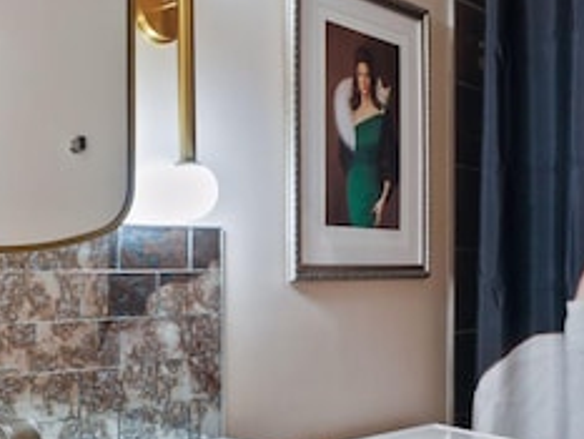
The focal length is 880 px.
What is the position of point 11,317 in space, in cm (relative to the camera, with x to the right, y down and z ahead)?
(-39, 14, 120)

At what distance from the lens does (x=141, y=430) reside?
4.47 feet

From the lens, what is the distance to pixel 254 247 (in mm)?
1633

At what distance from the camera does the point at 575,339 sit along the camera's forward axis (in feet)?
6.53

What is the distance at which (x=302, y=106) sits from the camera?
68.8 inches

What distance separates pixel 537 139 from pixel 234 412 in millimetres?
1017

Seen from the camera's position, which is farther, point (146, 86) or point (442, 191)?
point (442, 191)

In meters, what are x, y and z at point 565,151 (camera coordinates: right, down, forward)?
(0.62, -0.15, 2.07)

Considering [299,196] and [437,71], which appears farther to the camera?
[437,71]

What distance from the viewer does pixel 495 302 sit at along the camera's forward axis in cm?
210

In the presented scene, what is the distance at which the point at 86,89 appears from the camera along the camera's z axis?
1.32m

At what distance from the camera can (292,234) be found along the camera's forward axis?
1700 mm

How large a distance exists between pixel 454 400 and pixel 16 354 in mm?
1296

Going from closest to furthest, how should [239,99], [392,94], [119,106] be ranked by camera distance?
[119,106]
[239,99]
[392,94]

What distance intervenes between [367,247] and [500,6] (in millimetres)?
697

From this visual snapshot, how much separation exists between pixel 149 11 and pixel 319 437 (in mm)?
886

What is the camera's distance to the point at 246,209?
162cm

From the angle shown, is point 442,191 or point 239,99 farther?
point 442,191

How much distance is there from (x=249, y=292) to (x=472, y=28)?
1.07 metres

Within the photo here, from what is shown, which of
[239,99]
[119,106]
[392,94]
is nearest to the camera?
[119,106]

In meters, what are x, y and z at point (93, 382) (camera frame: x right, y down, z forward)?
(-0.30, 0.25, 1.30)

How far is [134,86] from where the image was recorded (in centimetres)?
139

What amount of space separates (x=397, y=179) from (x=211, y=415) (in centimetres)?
76
